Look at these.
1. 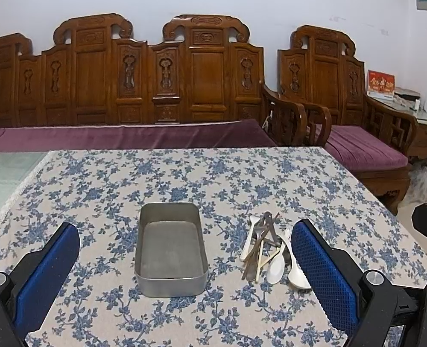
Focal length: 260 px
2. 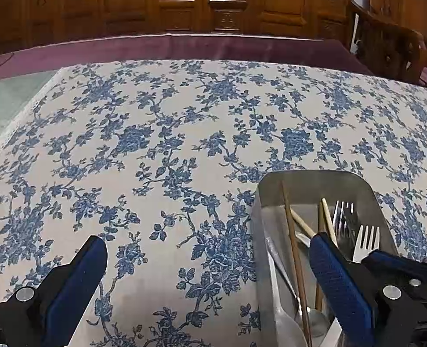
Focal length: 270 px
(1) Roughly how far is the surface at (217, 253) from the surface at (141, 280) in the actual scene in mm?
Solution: around 75 mm
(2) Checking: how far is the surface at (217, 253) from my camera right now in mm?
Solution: around 250 mm
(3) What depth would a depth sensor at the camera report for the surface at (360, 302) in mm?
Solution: around 71 mm
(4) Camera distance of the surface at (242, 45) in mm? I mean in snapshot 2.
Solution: around 921 mm
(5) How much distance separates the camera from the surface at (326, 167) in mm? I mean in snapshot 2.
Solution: around 335 mm
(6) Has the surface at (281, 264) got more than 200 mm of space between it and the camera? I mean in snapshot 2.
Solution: yes
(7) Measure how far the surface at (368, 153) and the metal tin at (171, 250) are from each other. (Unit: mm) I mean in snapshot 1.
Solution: around 1141 mm
